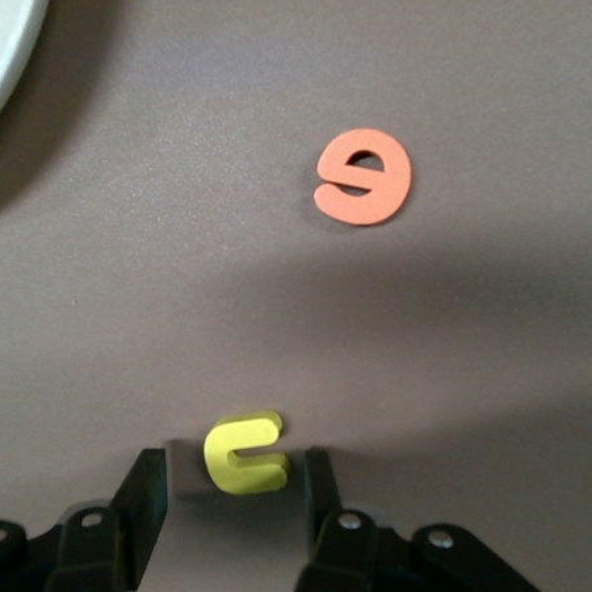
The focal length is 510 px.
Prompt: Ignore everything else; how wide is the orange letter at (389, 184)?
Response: Around 25 mm

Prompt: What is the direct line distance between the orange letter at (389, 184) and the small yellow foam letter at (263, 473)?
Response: Around 92 mm

